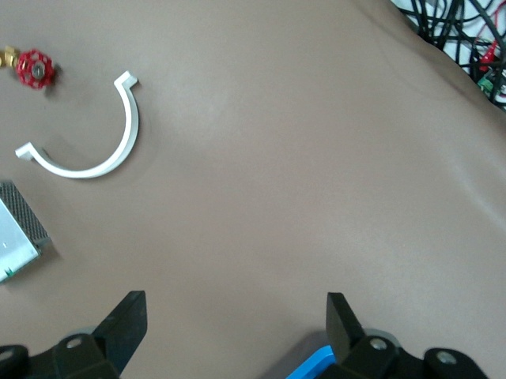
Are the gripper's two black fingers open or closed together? Open, with a wide gap
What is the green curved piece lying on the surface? The curved piece is white, not green.
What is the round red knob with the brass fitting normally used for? It is turned by hand to open or close a valve.
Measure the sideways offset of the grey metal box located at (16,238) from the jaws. 32 centimetres left.
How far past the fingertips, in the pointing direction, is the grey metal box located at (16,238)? 25 centimetres.
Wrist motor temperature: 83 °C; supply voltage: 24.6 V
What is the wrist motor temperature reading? The wrist motor temperature is 83 °C.
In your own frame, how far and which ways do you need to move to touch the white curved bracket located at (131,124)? 16 centimetres left, then 13 centimetres up, then 27 centimetres forward.
